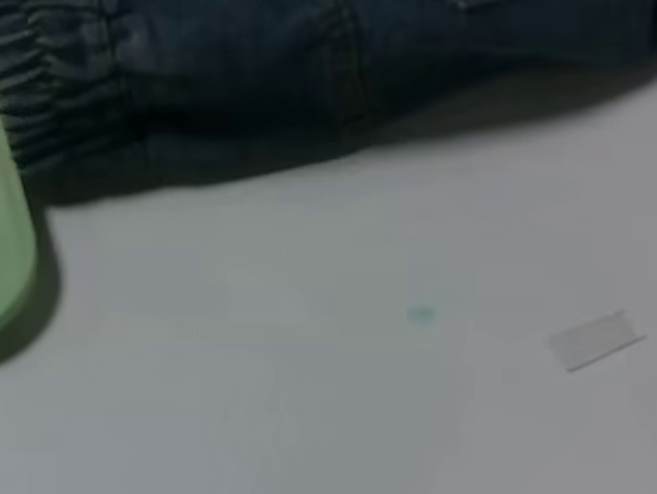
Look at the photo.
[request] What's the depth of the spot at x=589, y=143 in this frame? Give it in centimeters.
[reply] 39.8
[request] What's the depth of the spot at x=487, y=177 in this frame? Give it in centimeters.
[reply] 38.7
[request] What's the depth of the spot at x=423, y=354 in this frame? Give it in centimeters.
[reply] 35.1
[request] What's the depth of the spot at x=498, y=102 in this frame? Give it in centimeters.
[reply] 40.6
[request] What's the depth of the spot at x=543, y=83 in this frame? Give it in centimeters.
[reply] 41.4
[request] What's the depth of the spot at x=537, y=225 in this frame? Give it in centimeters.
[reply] 37.9
